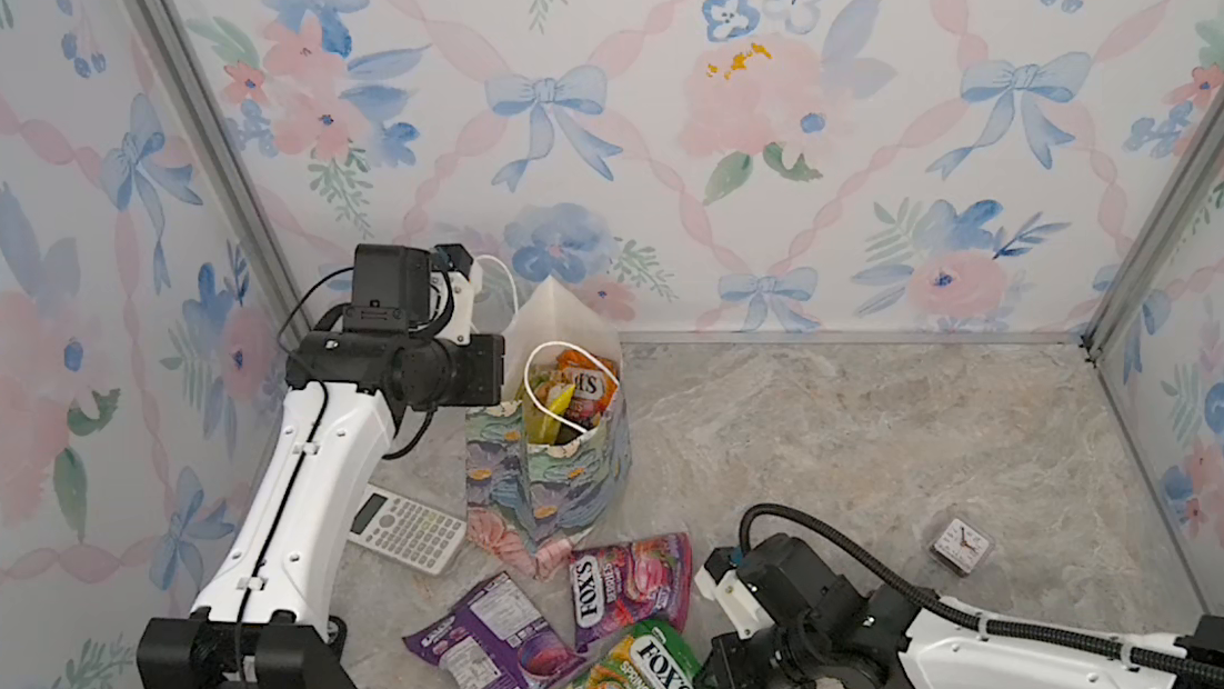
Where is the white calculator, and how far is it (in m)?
(423, 537), 1.001 m
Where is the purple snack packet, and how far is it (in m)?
(497, 647), 0.891 m
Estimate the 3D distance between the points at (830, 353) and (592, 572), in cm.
50.6
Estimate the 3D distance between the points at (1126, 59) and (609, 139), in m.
0.60
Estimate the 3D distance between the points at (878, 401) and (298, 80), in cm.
83.5
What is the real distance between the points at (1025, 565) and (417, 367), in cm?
75.8
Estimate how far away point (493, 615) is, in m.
0.92
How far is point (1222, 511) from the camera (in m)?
1.01
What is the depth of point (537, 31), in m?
0.93
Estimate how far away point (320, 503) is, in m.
0.51
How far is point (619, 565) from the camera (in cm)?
95.3
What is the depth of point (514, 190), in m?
1.08
